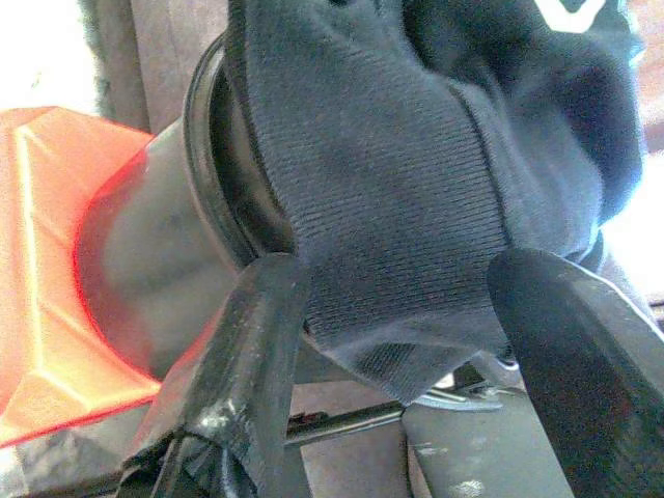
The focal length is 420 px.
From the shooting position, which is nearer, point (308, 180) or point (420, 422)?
point (308, 180)

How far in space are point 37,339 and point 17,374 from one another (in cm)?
2.8

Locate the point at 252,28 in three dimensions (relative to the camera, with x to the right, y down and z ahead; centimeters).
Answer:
(-1.9, -5.1, 10.0)

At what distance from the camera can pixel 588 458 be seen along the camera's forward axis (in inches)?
2.72

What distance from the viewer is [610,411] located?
0.064 meters

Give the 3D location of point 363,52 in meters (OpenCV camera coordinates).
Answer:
(0.008, -0.048, 0.105)

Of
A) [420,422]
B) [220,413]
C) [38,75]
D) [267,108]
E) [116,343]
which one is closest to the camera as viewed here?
[220,413]

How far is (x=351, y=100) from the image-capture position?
106 millimetres

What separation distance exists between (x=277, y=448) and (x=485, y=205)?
7.3 cm

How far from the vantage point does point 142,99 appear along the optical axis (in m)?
0.770

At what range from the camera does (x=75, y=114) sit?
39.4 centimetres

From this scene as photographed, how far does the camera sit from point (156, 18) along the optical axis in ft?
2.364

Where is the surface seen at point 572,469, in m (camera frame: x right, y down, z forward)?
(0.042, 0.040, 0.073)

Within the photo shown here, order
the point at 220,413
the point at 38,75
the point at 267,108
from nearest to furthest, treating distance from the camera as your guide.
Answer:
1. the point at 220,413
2. the point at 267,108
3. the point at 38,75

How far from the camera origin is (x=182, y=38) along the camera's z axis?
2.286 feet

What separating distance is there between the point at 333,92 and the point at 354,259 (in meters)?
0.043

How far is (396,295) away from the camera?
111 millimetres

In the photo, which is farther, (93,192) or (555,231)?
(93,192)

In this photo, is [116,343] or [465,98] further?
[116,343]

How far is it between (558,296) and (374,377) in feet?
0.246

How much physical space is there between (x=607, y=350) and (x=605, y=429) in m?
0.012

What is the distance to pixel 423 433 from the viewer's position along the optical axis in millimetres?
438

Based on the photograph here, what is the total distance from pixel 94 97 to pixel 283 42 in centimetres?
95.8
